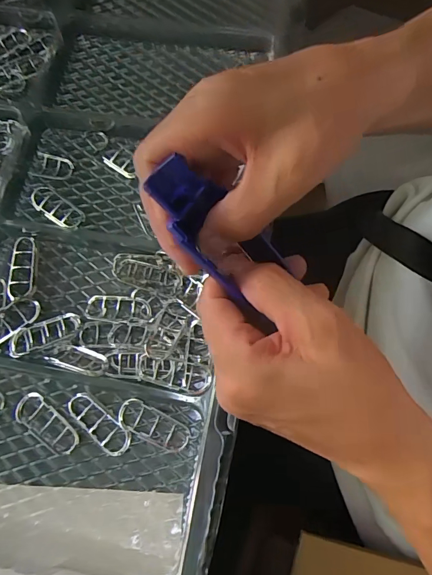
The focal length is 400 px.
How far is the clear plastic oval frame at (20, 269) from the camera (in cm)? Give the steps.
Edge pixels: (23, 236), (20, 299)
Actual size ≈ 5.0 cm
Size in the image = √((23 - 20)² + (299 - 236)²) = 63 px
Depth = focal length · actual size / size in the image = 400 · 5.0 / 63 = 31.7 cm
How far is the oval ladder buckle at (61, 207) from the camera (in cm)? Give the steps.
Edge pixels: (32, 191), (79, 226)
Actual size ≈ 4.8 cm
Size in the image = √((79 - 32)² + (226 - 191)²) = 59 px
Depth = focal length · actual size / size in the image = 400 · 4.8 / 59 = 32.5 cm
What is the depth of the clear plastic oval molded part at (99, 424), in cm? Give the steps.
Edge pixels: (73, 396), (126, 451)
Actual size ≈ 5.5 cm
Size in the image = √((126 - 73)² + (451 - 396)²) = 76 px
Depth = focal length · actual size / size in the image = 400 · 5.5 / 76 = 28.9 cm
